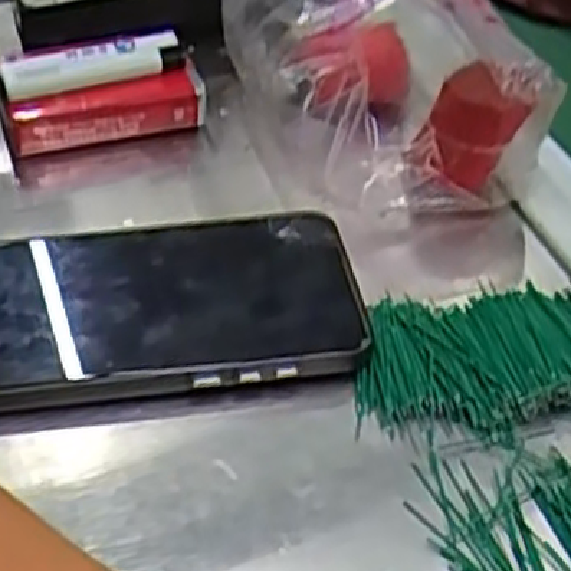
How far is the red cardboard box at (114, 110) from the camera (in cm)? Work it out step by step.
Edges: (5, 136), (205, 91)
Physical size: about 9.0 cm
Size in pixels = sqrt((205 - 5)^2 + (136 - 91)^2) = 205 px
Focal length: about 1040 px
Depth = focal length * physical size / size in pixels = 1040 * 9.0 / 205 = 45.7 cm
